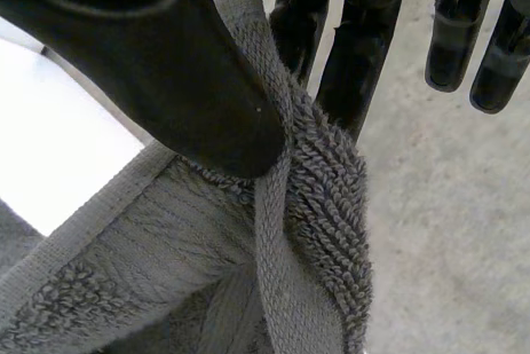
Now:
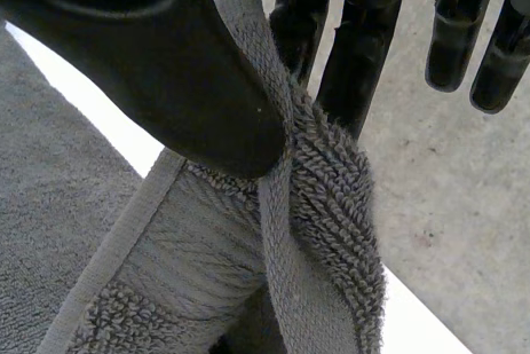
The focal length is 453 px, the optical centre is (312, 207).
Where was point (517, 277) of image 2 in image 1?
[440, 311]
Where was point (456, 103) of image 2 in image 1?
[373, 147]
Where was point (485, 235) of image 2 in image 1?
[408, 272]
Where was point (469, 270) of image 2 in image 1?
[396, 307]
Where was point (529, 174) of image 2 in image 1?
[443, 212]
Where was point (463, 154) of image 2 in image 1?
[382, 195]
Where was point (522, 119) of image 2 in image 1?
[434, 160]
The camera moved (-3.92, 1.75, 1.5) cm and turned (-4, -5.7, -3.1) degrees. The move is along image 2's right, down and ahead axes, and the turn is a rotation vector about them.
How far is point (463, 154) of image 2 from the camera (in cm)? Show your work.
In image 1: (382, 195)
Lens distortion: small
Corrected for the turn = (382, 195) rotated by (4, 5.7, 3.1) degrees = (431, 168)
Disparity in x = 431 − 463 = -32 px
Pixels from centre = 431 − 312 = 119 px
Depth = (focal length × move right − pixels from centre × move ahead) / disparity = (453 × (-3.92) − 119 × 1.5) / (-32) = (-1775.76 − 178.5) / (-32) = -1954.26 / (-32) = 61.1 cm
